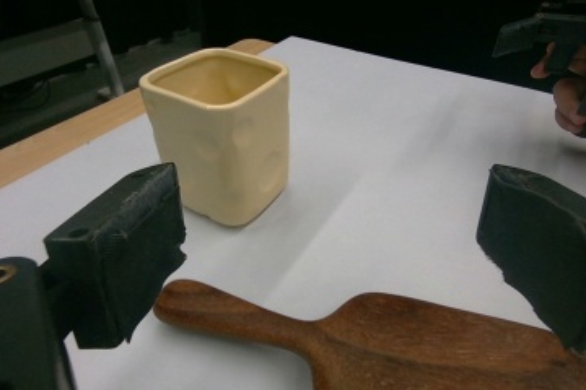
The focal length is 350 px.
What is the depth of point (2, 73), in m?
1.332
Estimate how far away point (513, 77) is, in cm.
53.3
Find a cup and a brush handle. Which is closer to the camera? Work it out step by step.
Cup: at (215, 93), depth ≈ 28.8 cm
Brush handle: at (197, 307), depth ≈ 20.2 cm
Comparison: 20.2 < 28.8
Answer: brush handle
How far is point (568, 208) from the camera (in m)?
0.071
